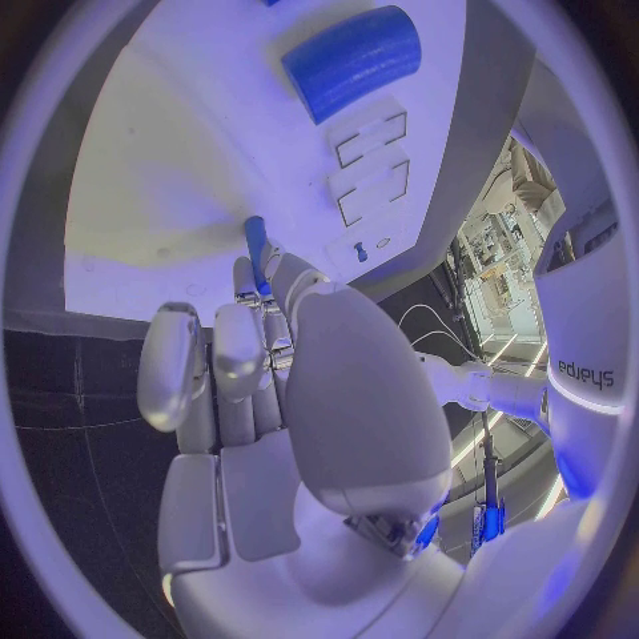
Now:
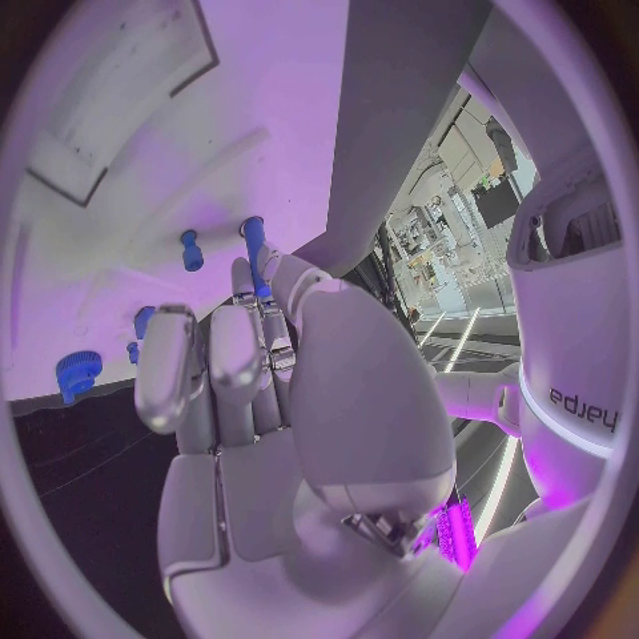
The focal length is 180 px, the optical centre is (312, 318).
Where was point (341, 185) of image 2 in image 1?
[429, 219]
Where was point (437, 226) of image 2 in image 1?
[512, 236]
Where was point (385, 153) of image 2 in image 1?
[456, 198]
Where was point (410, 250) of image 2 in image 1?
[484, 261]
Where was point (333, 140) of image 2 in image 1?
[429, 199]
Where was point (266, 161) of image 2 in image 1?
[399, 212]
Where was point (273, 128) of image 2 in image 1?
[405, 199]
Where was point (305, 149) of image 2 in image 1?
[415, 206]
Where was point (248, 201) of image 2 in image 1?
[385, 229]
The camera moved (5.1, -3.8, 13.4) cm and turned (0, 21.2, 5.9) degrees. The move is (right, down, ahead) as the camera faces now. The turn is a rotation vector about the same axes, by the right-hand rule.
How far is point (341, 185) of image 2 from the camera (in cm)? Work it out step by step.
In image 1: (429, 219)
Lens distortion: too large to triangulate
Depth by eye ≈ 17.6 cm
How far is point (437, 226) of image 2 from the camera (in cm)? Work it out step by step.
In image 1: (512, 236)
Lens distortion: too large to triangulate
Depth by eye ≈ 255.5 cm
